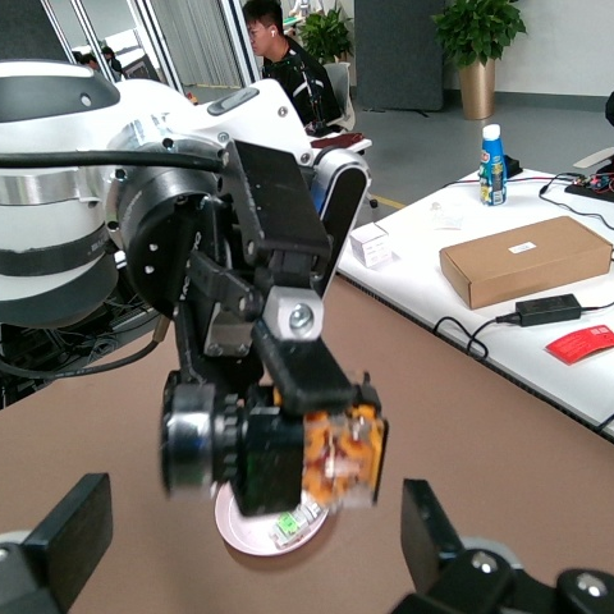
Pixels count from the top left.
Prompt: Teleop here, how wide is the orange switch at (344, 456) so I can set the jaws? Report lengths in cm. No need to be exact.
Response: around 3 cm

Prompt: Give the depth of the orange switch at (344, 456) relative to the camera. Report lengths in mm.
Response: around 193 mm

